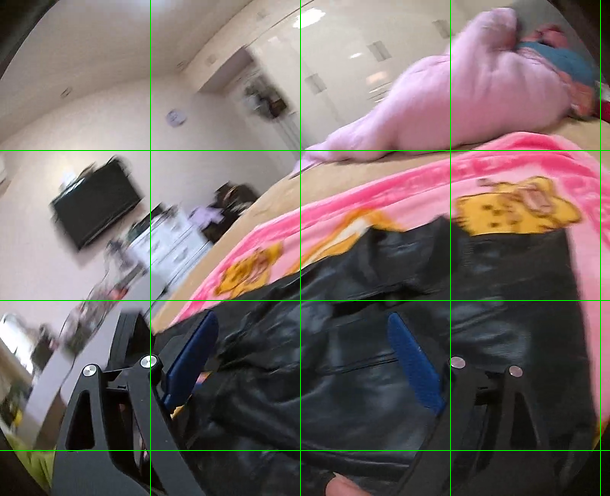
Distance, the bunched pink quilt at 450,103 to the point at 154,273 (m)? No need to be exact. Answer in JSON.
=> {"answer_m": 1.9}
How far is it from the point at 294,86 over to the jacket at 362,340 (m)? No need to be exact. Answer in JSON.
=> {"answer_m": 2.7}
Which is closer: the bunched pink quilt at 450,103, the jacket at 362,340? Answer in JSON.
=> {"answer": "jacket"}
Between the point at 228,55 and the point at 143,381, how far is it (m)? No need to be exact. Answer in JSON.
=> {"answer_m": 3.3}
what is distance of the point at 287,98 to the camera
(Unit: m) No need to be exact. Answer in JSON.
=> {"answer_m": 2.2}
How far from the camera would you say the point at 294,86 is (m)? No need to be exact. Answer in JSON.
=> {"answer_m": 2.1}
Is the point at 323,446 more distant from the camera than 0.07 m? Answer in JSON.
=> {"answer": true}
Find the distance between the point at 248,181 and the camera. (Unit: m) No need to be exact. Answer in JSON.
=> {"answer_m": 3.0}
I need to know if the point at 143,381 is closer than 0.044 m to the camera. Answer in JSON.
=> {"answer": false}
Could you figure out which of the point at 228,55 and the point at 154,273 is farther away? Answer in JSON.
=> {"answer": "point at 228,55"}
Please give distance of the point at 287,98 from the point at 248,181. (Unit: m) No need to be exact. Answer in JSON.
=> {"answer_m": 1.2}
